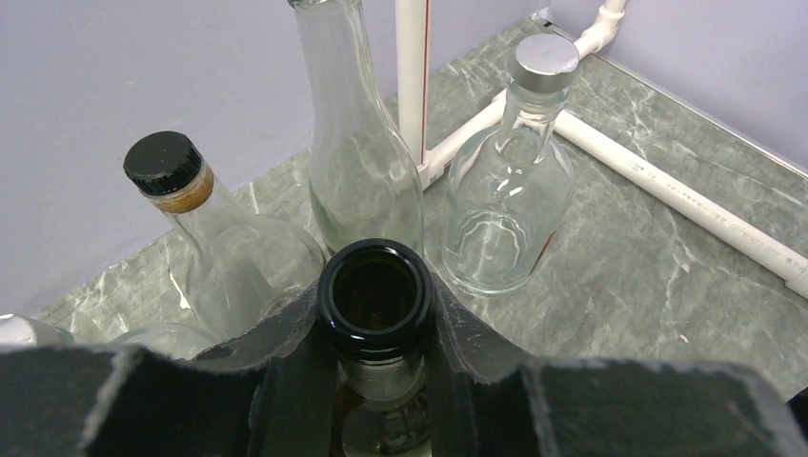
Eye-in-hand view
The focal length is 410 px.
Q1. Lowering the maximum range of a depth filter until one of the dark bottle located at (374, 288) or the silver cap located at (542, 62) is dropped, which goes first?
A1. The silver cap.

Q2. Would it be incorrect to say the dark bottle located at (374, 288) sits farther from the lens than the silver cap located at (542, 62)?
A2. Yes.

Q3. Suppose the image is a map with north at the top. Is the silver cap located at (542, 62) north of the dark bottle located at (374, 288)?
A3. Yes.

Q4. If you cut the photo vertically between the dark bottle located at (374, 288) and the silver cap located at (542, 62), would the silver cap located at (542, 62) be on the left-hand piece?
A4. No.

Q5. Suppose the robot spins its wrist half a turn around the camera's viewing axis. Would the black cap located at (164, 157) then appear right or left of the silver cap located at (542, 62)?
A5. Right.

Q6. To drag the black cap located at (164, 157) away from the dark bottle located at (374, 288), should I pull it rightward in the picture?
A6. No.

